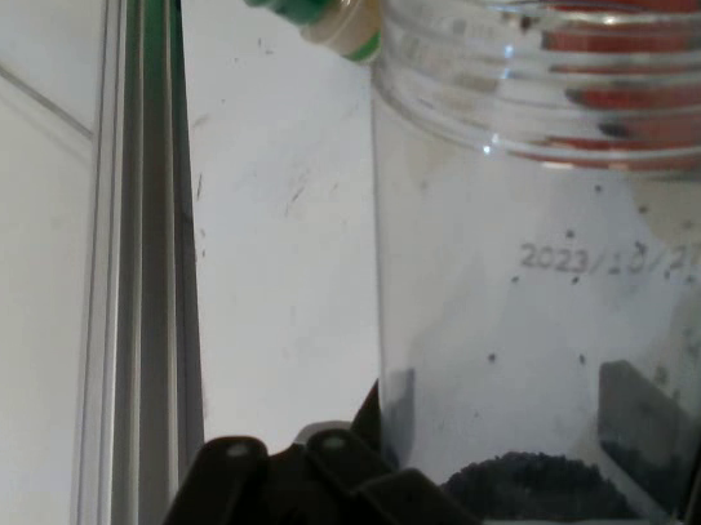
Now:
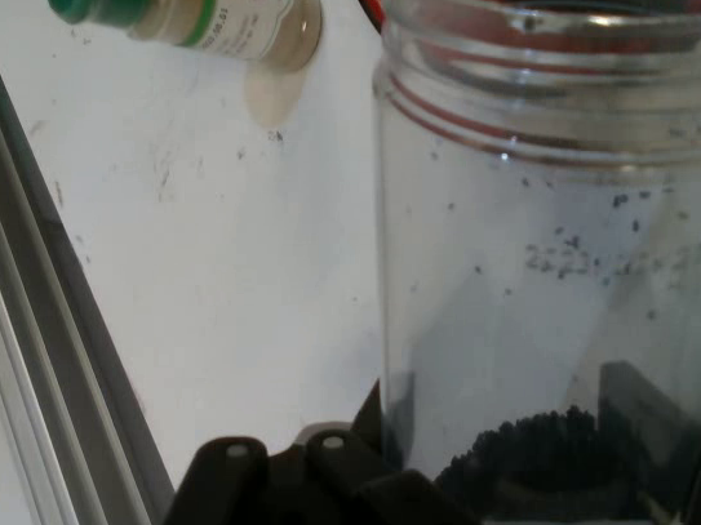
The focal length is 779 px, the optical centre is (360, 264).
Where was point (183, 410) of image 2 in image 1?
[242, 428]
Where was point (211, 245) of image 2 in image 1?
[319, 270]
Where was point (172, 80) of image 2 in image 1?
[333, 103]
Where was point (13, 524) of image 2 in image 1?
[54, 493]
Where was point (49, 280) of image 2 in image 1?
[166, 272]
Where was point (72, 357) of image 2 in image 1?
[162, 350]
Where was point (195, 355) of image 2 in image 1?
[270, 375]
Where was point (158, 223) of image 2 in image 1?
[277, 236]
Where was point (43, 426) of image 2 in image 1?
[112, 406]
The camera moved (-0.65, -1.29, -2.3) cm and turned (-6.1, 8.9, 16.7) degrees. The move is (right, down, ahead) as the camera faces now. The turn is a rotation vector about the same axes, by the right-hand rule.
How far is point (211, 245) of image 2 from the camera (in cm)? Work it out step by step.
Same point in image 1: (319, 270)
Lens distortion: small
Corrected for the turn = (319, 270) rotated by (6.1, -8.9, -16.7) degrees = (188, 217)
Disparity in y = 217 - 245 = -28 px
Pixels from centre = 217 - 264 = -47 px
Depth = (focal length * move down - pixels from centre * move ahead) / disparity = (779 * (-1.29) - (-47) * (-2.3)) / (-28) = (-1004.91 - 108.1) / (-28) = -1113.01 / (-28) = 39.8 cm
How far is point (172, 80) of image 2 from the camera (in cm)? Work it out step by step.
Same point in image 1: (333, 103)
Lens distortion: small
Corrected for the turn = (333, 103) rotated by (6.1, -8.9, -16.7) degrees = (149, 44)
Disparity in y = 44 - 80 = -36 px
Pixels from centre = 44 - 264 = -220 px
Depth = (focal length * move down - pixels from centre * move ahead) / disparity = (779 * (-1.29) - (-220) * (-2.3)) / (-36) = (-1004.91 - 506) / (-36) = -1510.91 / (-36) = 42.0 cm
